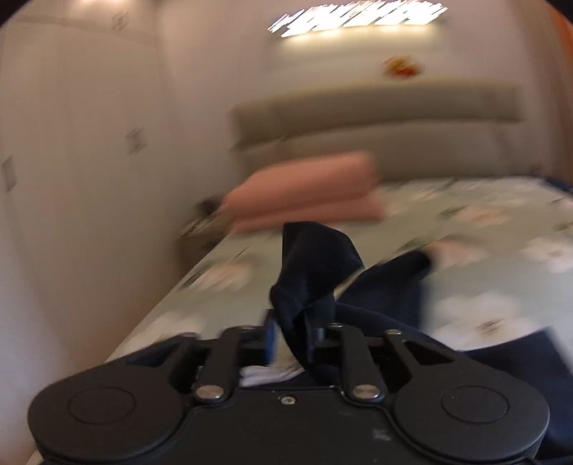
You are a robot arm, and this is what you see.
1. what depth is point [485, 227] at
25.9 inches.
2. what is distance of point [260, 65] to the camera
55.4 inches.
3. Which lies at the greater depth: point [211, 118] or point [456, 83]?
Point [211, 118].
